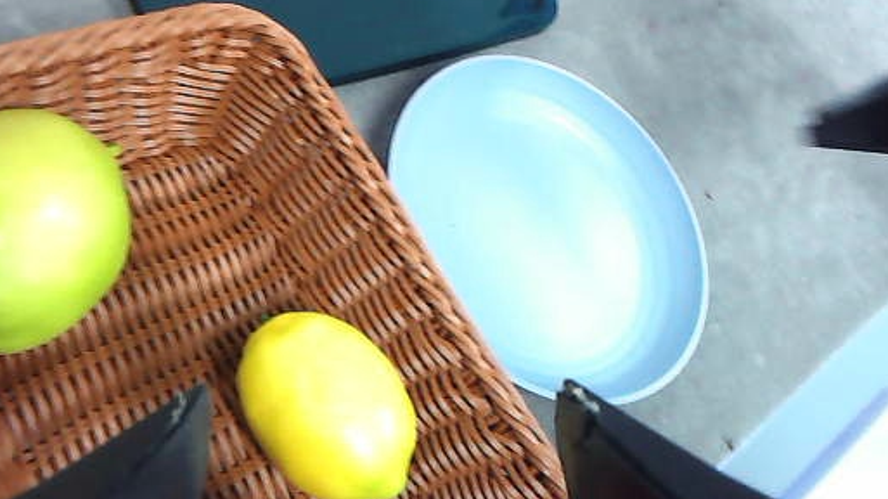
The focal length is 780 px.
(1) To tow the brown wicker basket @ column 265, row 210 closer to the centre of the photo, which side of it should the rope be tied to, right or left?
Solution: Right.
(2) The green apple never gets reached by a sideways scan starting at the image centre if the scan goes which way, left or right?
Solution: Right.
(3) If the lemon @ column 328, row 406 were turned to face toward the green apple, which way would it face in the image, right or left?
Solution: Left.
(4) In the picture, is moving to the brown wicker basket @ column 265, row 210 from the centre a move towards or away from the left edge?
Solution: Towards.
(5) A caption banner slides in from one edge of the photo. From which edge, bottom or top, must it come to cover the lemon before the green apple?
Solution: Bottom.
